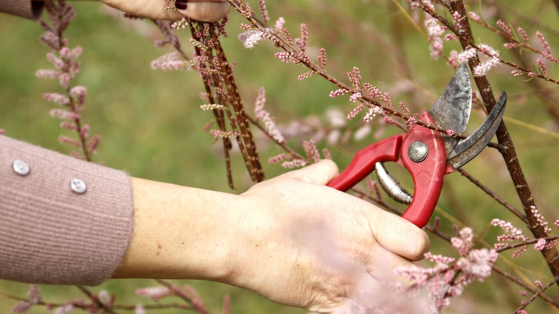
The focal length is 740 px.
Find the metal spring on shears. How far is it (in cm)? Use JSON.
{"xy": [391, 185], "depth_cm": 51.5}
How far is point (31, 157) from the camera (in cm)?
46.4
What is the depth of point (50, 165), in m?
0.47
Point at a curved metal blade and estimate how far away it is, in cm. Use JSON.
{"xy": [454, 107], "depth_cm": 48.7}
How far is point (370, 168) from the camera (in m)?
0.53
